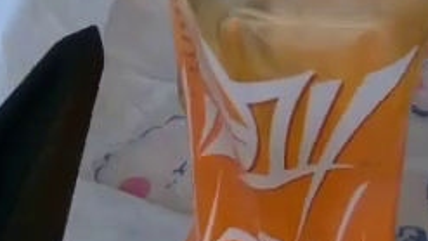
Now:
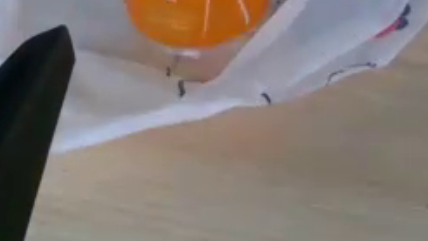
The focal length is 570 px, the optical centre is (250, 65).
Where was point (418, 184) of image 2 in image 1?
out of view
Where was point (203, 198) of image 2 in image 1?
out of view
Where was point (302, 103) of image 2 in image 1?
out of view
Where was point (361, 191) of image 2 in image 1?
out of view
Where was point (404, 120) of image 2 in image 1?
out of view
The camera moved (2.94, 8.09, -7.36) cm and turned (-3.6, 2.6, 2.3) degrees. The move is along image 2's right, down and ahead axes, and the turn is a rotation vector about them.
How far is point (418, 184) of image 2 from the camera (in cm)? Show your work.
In image 1: out of view, so can't triangulate
Depth ≈ 21.2 cm
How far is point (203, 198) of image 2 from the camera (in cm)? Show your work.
In image 1: out of view, so can't triangulate
Depth ≈ 20.6 cm
